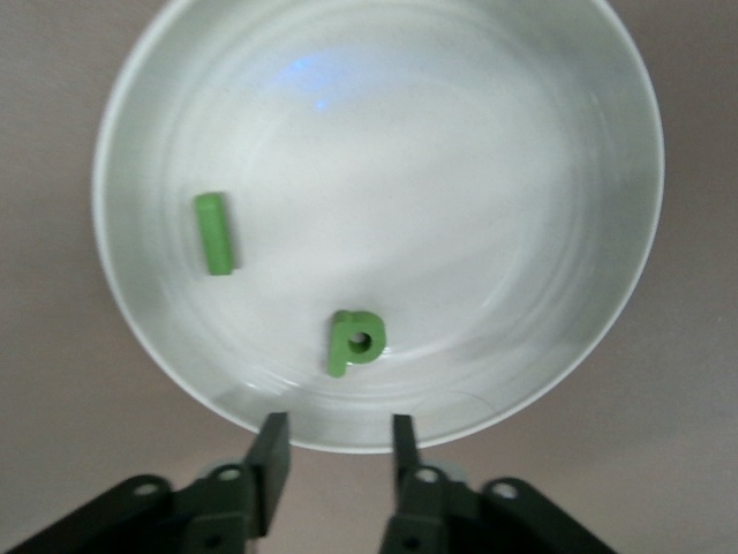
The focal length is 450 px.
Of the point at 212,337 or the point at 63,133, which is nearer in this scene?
the point at 63,133

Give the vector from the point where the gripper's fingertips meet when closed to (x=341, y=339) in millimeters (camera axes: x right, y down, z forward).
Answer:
(-2, -34, 28)

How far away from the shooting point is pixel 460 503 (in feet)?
0.37

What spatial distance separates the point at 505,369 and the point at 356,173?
11.3 cm

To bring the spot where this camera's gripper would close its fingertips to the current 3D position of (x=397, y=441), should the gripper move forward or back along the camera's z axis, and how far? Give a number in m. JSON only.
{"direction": "back", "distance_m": 0.026}

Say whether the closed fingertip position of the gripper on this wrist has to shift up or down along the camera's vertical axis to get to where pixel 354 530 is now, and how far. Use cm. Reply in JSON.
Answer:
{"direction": "down", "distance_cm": 9.2}

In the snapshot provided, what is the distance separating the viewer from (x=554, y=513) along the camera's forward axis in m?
0.10

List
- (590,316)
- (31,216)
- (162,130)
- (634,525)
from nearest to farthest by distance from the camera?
(162,130), (31,216), (590,316), (634,525)

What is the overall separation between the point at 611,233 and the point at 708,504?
246 mm

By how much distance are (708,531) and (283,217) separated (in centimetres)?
36.3

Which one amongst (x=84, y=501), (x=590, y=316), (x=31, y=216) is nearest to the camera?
(x=31, y=216)

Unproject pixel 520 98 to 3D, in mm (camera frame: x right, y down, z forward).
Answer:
(53, -64, 159)

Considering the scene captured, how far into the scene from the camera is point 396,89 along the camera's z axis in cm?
15.4

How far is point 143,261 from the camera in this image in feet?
0.52

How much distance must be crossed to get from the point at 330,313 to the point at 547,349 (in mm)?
98

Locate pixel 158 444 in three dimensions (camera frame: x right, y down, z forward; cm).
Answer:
(-10.6, 8.3, 22.1)

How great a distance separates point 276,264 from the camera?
0.18 m

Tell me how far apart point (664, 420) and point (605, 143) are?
0.18 meters

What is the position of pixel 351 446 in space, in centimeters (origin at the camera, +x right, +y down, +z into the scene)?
(-0.9, 7.6, 20.3)

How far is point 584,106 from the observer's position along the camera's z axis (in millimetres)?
156

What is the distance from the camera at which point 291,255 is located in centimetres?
17.8

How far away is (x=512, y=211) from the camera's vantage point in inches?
7.09

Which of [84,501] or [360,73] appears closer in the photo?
[360,73]

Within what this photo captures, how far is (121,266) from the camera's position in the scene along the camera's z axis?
0.15 m

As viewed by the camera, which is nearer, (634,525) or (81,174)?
(81,174)

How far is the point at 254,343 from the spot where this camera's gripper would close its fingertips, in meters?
0.06

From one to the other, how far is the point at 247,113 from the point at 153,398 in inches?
5.49
